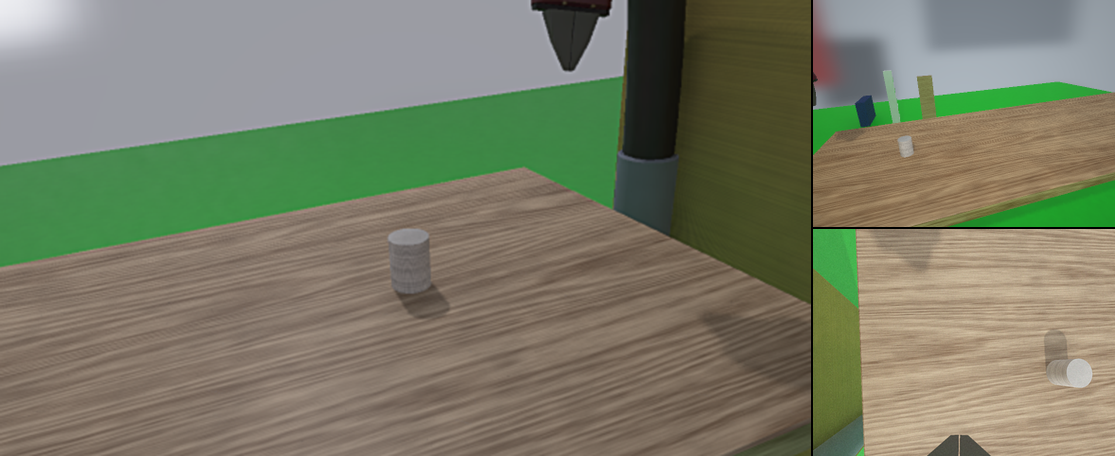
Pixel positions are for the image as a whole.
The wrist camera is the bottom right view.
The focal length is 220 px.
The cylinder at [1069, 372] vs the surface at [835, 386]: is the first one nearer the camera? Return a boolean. True
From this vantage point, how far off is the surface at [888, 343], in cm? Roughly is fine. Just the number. 33
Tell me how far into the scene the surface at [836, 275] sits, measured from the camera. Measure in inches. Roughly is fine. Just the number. 44
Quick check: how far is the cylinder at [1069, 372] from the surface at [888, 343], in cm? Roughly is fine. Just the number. 27
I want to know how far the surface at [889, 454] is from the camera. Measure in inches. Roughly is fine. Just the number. 12
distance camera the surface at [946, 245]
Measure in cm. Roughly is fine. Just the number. 37
